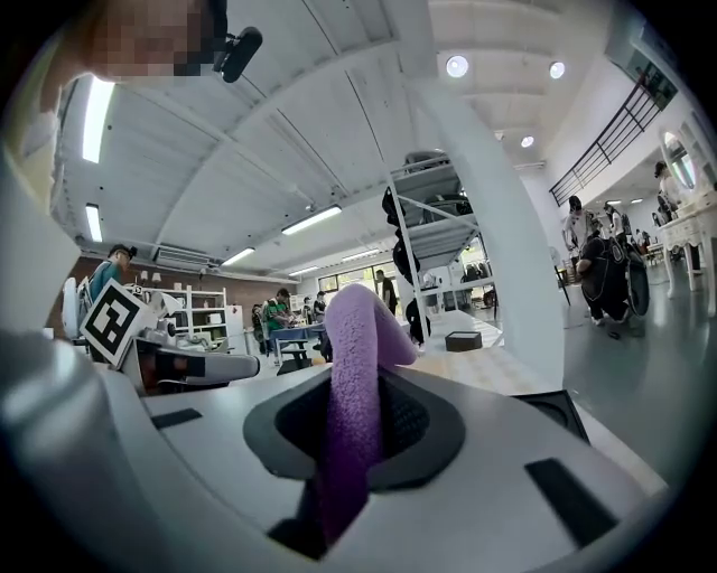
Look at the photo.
- For pixel column 514, row 274 and the cloth at column 356, row 369, which is farther from the camera? Answer in a sentence.
- Comparing how far pixel column 514, row 274 and the cloth at column 356, row 369 are from the camera, the farther is pixel column 514, row 274.
- From the camera, how far is pixel column 213, row 261? Answer in a sentence.
- In camera coordinates, pixel column 213, row 261 has a depth of 3.62 metres.
- camera to pixel column 347, row 165 distance pls
Answer in a sentence.
- Seen from the camera, pixel column 347, row 165 lies at a depth of 2.07 metres.
- Would pixel column 365, row 321 be farther from the viewpoint than pixel column 263, row 237? Write 1 for yes and 0 for no.
- 0
- Along the viewing direction, how far away is pixel column 309, row 142? Answer in a sentence.
- Measured from the camera, pixel column 309, row 142 is 1.62 metres away.
- Does pixel column 357, row 219 sit beyond the 2 metres mark from the camera? Write 1 for yes and 0 for no.
- 1
- Find the real distance, not the image one, between the cloth at column 356, row 369 and pixel column 357, row 219. Answer in a sentence.
- distance from the cloth at column 356, row 369 to pixel column 357, row 219 is roughly 3.73 metres
